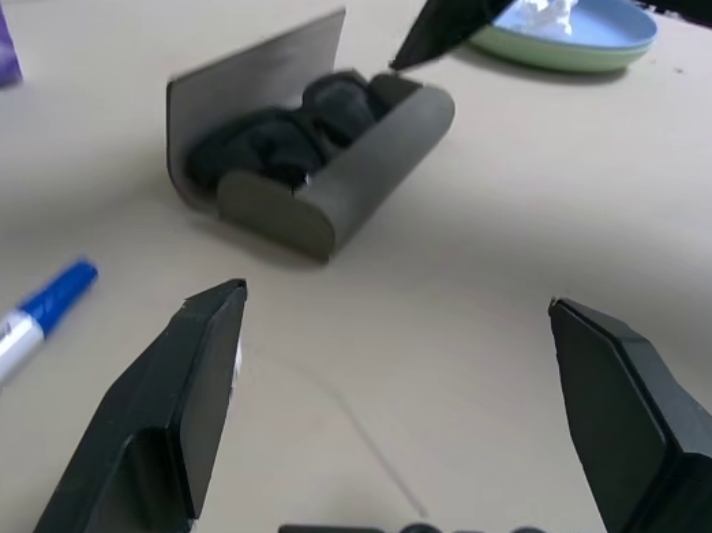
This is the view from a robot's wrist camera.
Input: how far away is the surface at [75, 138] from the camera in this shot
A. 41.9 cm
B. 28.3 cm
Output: B
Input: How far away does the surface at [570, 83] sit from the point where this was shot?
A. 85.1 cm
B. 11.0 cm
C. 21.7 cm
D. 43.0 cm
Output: D
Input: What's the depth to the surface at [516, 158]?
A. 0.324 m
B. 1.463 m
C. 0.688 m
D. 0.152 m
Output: A
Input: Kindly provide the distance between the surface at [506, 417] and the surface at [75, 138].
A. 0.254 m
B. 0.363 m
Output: A
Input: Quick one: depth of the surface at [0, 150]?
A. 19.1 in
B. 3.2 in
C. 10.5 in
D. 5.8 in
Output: C
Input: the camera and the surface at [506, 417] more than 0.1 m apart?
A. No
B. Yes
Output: B
